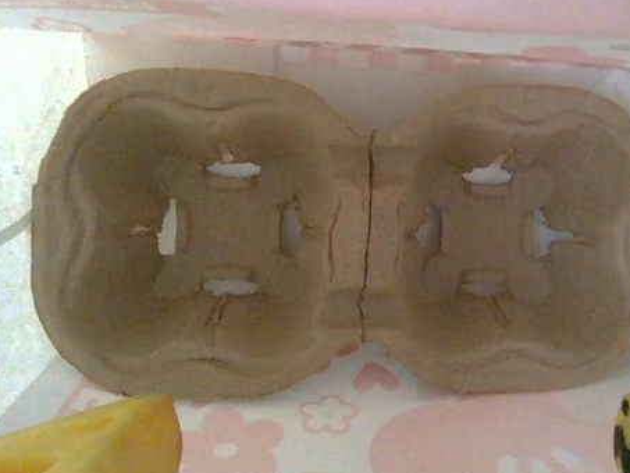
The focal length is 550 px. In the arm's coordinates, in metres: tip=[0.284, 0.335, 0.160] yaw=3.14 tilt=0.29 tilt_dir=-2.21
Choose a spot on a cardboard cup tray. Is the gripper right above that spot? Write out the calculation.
Cardboard cup tray: at (355, 237)
Where the gripper would land: (345, 258)
Offset right in the picture ≈ 0.003 m
Offset up in the picture ≈ 0.007 m
Picture right, in the arm's axes = (cos(yaw), sin(yaw)) = (cos(3.14), sin(3.14)) = (-1.000, 0.002)
Picture up, in the arm's axes = (-sin(yaw), cos(yaw)) = (-0.002, -1.000)
Move = offset right · picture right + offset up · picture up = 0.003 · (-1.000, 0.002) + 0.007 · (-0.002, -1.000) = (-0.003, -0.007) m
New position = tip + move = (0.284, 0.335) + (-0.003, -0.007) = (0.281, 0.328) m
Distance to move = √((-0.003)² + (-0.007)²) = 0.008 m
Lined up (within 0.02 m)? 0.008 < 0.02, so yes
